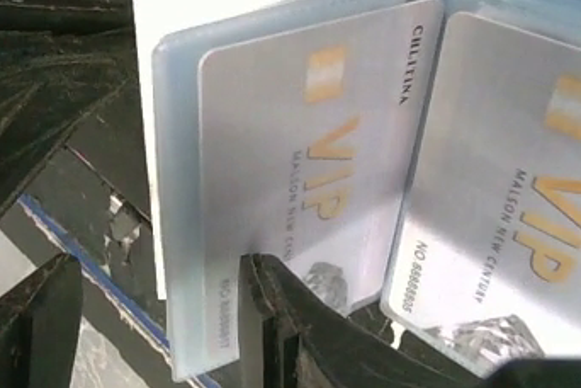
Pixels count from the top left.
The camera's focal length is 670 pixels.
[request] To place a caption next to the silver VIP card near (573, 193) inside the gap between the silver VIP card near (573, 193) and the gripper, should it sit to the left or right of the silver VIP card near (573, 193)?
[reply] left
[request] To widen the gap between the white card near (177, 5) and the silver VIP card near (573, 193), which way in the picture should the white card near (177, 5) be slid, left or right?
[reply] left
